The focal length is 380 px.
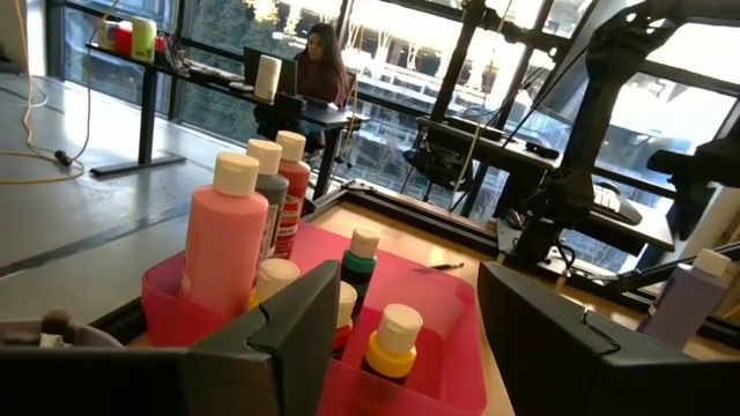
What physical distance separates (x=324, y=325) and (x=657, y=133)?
3.841 metres

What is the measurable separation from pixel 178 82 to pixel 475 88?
2.851m

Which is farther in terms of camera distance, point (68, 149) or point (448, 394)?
point (68, 149)

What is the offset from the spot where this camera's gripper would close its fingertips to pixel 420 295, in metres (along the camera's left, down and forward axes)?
(-0.041, 0.072, 0.300)

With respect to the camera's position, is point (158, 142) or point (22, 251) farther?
point (158, 142)

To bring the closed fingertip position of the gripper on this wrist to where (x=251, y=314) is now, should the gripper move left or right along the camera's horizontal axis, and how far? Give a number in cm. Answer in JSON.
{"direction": "left", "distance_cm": 3.3}

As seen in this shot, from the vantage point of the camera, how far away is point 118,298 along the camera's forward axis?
1.462m

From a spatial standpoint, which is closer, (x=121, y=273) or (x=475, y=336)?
(x=475, y=336)

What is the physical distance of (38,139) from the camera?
2541mm

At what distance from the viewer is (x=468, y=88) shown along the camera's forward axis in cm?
323.8

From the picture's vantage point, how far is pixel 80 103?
11.362 feet

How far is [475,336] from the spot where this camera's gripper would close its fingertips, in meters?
0.230

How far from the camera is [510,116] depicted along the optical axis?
3222 mm

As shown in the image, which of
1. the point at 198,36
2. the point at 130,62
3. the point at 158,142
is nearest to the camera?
the point at 130,62

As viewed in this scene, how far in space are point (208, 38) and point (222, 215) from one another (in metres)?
3.939

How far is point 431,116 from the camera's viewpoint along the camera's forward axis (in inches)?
49.68

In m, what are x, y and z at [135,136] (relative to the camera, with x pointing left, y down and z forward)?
(1.996, -0.629, 3.116)

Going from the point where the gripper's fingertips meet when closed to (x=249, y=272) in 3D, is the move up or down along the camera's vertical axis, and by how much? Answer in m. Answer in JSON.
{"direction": "down", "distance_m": 0.024}

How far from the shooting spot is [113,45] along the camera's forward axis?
206.4 cm

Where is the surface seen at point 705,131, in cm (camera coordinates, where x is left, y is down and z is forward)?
(-265.4, -64.4, 295.6)

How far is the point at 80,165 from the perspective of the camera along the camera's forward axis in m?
2.376

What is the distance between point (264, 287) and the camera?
25.5 cm

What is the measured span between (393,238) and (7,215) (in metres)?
2.058

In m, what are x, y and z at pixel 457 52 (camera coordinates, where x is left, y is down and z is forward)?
(-0.267, -0.508, 1.188)

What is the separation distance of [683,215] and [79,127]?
3755mm

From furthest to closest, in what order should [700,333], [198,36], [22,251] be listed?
[198,36] > [22,251] > [700,333]

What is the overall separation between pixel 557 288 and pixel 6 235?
7.011 feet
